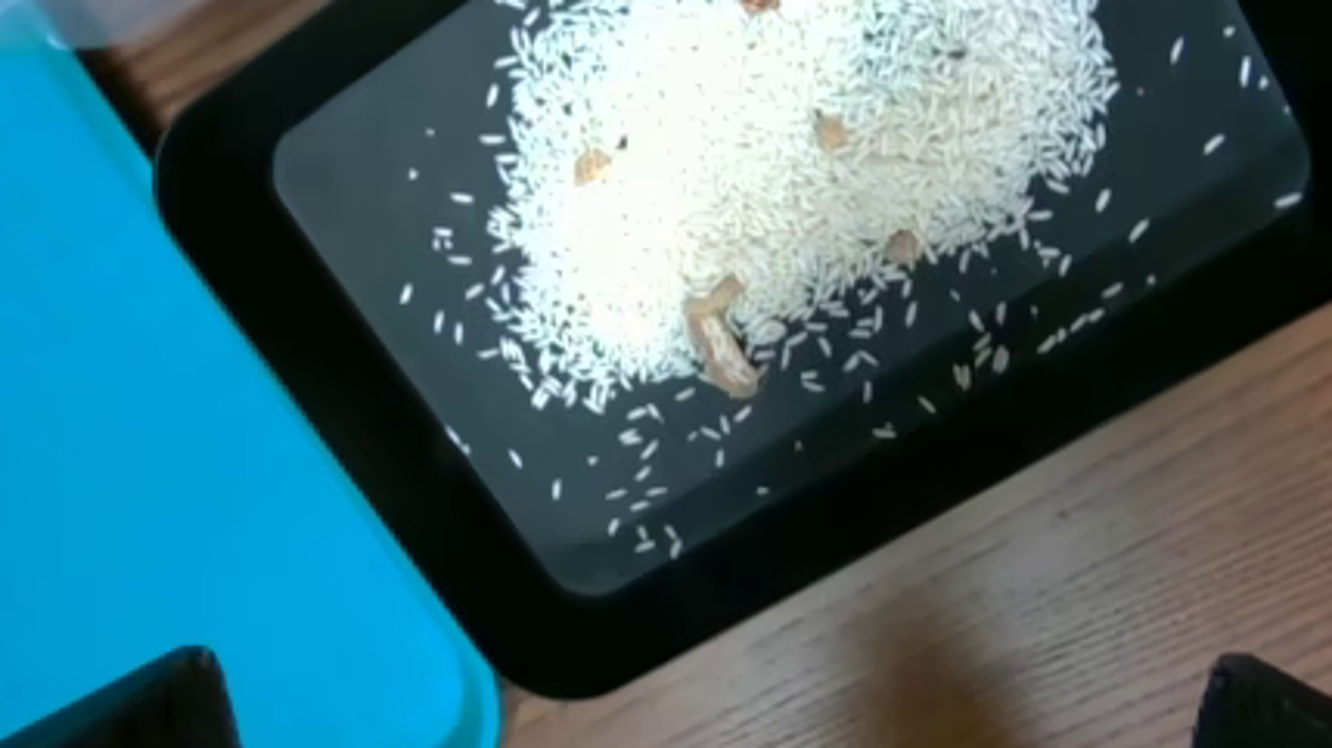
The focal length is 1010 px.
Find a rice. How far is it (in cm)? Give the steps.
Position in the image: (926, 41)
Opposite edges: (500, 203), (1101, 37)
Span in the image = √((1101 - 500)² + (203 - 37)²) = 624 px
Actual span ≈ 16.9 cm
Distance = focal length · actual span / span in the image = 1010 · 16.9 / 624 = 27.4 cm
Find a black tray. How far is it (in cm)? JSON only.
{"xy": [299, 221], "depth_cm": 29.1}
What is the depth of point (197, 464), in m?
0.310
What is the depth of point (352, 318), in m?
0.295
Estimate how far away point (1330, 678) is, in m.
0.314
